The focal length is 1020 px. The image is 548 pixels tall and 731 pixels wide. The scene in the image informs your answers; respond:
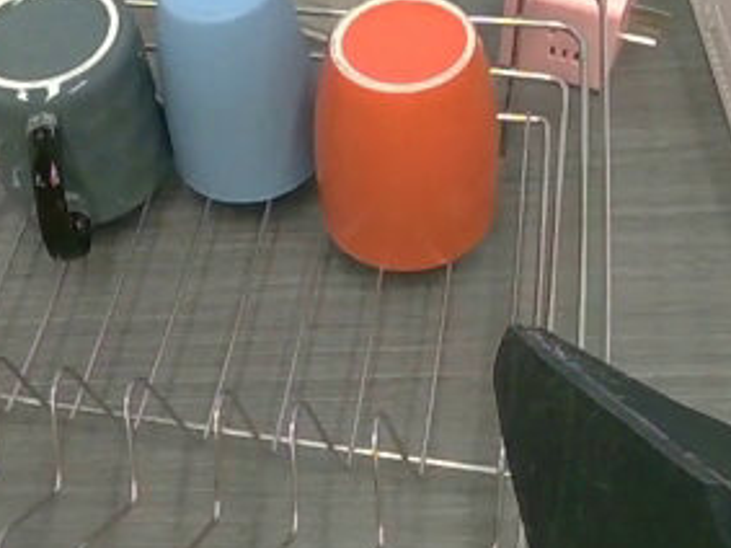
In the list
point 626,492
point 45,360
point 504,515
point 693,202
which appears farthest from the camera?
point 693,202

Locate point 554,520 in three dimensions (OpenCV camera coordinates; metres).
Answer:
(0.023, 0.030, 0.130)

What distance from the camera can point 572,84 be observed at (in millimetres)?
563

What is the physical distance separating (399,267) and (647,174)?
0.148 meters

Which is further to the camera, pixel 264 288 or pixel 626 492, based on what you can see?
pixel 264 288

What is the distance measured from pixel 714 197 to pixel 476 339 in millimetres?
144

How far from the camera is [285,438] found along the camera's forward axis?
0.449m

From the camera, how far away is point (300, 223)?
1.688ft

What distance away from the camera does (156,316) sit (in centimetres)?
48.4

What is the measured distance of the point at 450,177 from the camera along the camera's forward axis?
0.426 metres

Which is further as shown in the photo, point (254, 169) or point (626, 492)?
point (254, 169)

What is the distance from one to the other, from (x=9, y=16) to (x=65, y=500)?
0.219 meters

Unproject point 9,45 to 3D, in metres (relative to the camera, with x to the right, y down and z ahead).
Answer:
(-0.159, -0.102, 0.431)

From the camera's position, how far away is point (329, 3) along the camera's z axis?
22.42 inches

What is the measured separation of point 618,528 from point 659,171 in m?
0.444

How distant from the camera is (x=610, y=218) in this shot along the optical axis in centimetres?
51.4

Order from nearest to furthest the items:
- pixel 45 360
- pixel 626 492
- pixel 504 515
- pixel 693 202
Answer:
pixel 626 492 → pixel 504 515 → pixel 45 360 → pixel 693 202

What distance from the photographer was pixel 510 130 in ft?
1.798

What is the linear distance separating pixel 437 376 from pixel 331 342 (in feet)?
0.167

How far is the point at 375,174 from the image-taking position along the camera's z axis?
1.383ft

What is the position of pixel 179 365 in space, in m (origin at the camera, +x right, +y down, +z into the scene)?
(-0.087, 0.043, 0.469)

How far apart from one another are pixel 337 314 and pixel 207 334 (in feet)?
0.203
